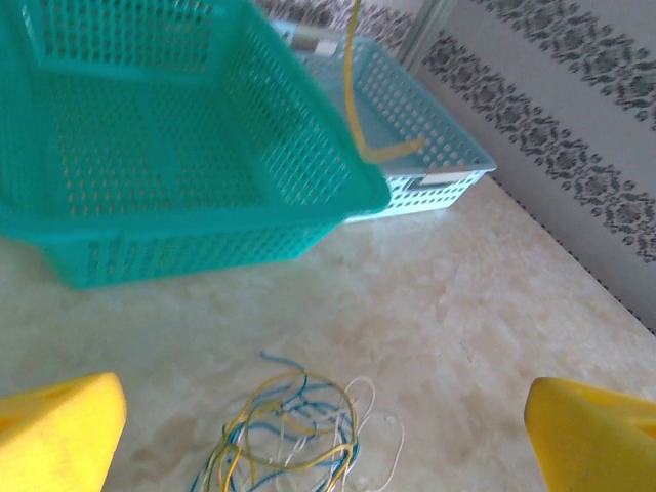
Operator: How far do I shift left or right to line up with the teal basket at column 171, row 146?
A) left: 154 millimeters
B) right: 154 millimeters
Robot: A)
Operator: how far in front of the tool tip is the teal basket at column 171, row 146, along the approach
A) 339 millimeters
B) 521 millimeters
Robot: A)
